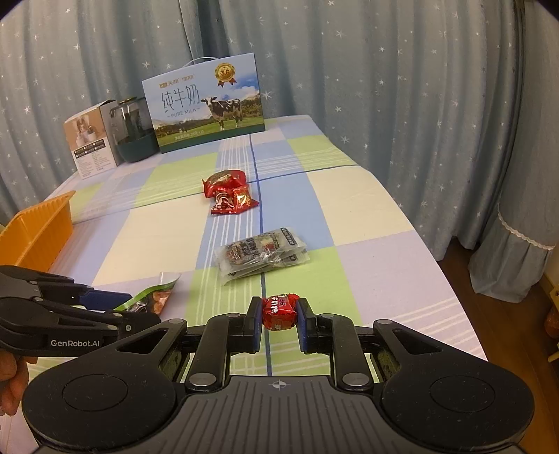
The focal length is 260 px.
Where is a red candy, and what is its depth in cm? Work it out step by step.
Pixel: (278, 309)
Opposite edges: (280, 294), (280, 330)
Size in the image = 330 − 294 = 36 px
Actual size ≈ 2.0 cm
Depth = focal length × actual size ÷ size in the image = 260 × 2.0 ÷ 36 = 14.4 cm
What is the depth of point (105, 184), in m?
0.507
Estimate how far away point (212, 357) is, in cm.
6.6
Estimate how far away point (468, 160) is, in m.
0.800
